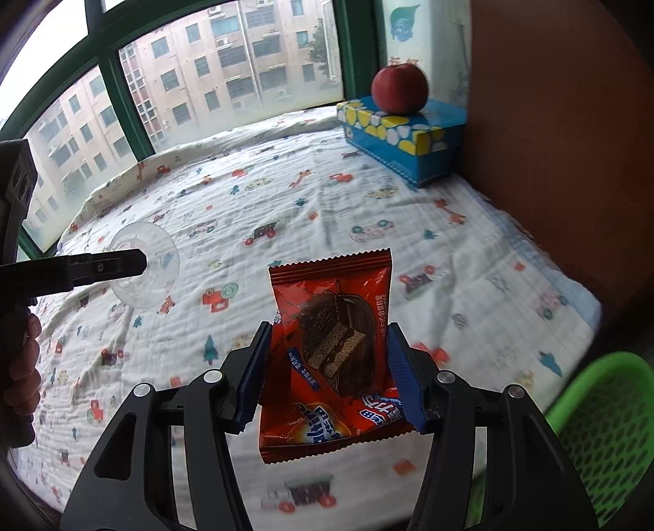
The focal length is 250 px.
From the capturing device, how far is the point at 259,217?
0.339 metres

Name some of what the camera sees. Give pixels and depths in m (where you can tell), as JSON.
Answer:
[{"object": "green basket", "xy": [605, 409]}, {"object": "bed", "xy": [327, 213], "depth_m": 0.321}, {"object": "wrapper", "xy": [331, 351], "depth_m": 0.106}]

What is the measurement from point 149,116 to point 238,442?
70.9cm

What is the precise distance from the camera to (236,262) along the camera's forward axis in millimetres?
289

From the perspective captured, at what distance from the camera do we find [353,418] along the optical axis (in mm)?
90

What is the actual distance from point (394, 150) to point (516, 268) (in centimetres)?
22.9

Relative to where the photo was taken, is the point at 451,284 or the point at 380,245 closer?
the point at 451,284

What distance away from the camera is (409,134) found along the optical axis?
0.909 ft

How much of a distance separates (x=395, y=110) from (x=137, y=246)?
35.8cm

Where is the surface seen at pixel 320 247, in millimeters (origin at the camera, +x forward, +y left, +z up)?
(283, 11, 19)

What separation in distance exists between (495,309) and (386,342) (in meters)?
0.153

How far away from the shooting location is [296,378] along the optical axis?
0.332ft

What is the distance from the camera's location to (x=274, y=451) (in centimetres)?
8.0

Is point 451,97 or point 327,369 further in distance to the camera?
point 451,97

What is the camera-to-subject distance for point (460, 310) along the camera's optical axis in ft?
0.665

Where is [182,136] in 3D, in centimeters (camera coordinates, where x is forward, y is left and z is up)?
(52.6, 39.4, 34.2)

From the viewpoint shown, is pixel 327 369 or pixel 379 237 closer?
pixel 327 369

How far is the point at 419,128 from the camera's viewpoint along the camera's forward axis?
274 millimetres
